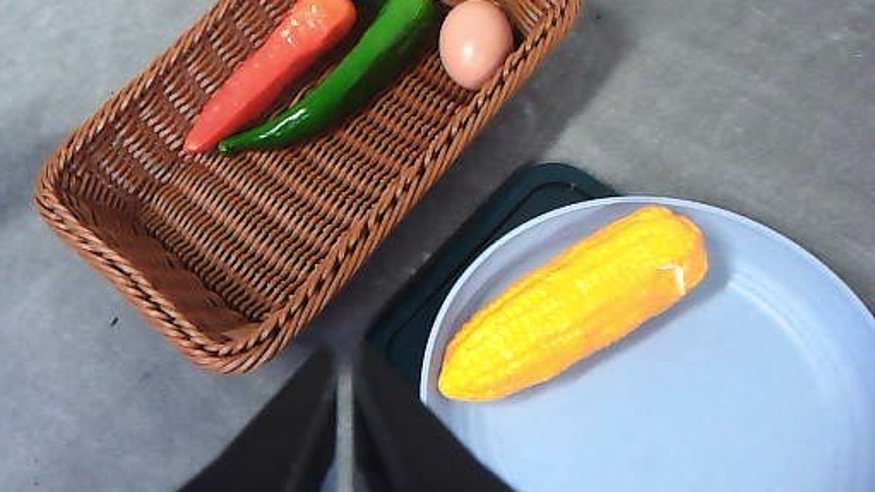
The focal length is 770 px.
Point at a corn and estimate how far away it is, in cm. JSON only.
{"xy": [622, 276], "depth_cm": 33.9}
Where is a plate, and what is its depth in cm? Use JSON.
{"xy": [701, 450], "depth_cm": 33.7}
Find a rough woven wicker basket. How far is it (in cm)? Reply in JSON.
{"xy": [230, 251], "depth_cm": 44.4}
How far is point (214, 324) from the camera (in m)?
0.385
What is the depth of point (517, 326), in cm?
34.2
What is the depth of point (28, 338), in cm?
45.9
